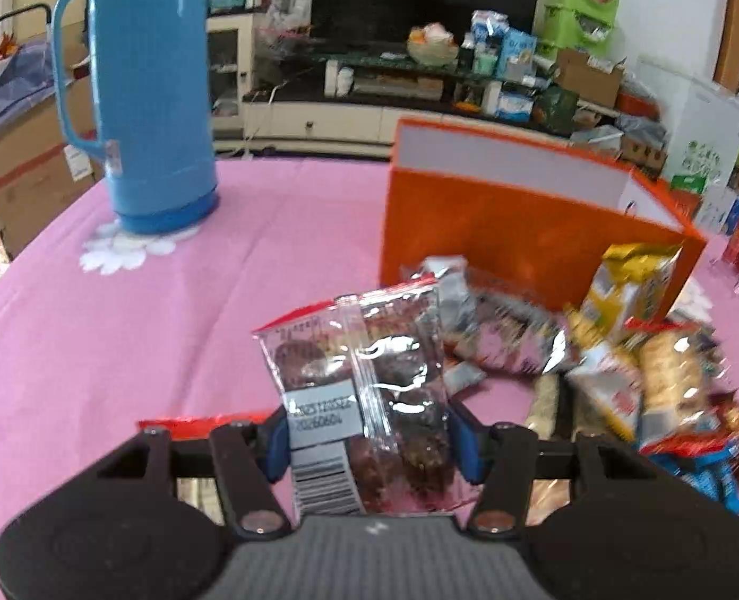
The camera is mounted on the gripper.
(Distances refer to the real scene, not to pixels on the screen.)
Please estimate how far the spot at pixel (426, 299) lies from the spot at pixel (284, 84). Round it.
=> approx 64 inches
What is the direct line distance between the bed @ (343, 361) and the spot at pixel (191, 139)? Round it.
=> I can't tell, because I don't see any bed.
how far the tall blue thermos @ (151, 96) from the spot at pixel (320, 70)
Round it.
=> Best guess: 55 inches.
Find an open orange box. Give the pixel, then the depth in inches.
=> (522, 223), 10 inches
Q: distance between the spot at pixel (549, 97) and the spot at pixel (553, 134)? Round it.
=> 6 inches
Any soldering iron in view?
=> Nope.
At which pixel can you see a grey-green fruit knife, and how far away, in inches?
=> I don't see the grey-green fruit knife anywhere in the frame.
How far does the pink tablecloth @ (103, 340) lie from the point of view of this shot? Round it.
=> 10 inches.
